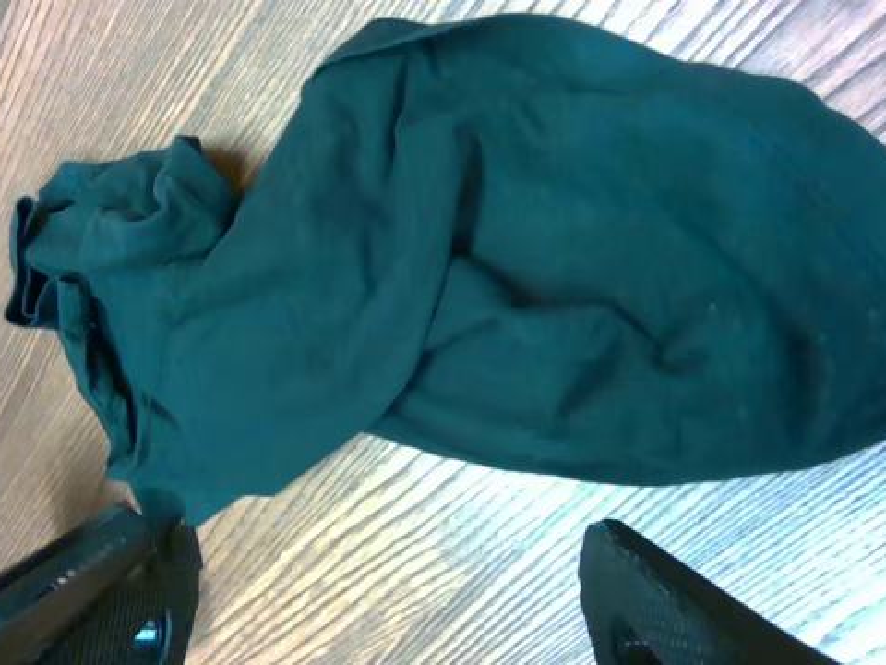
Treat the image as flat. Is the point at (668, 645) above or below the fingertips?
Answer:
In the image, the point at (668, 645) is below the fingertips.
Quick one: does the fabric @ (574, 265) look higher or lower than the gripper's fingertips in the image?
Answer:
The fabric @ (574, 265) is higher in the image.
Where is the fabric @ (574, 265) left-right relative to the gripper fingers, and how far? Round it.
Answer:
Maybe 8 cm to the right.
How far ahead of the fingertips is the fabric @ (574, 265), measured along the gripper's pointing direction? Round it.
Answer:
Something like 17 cm.
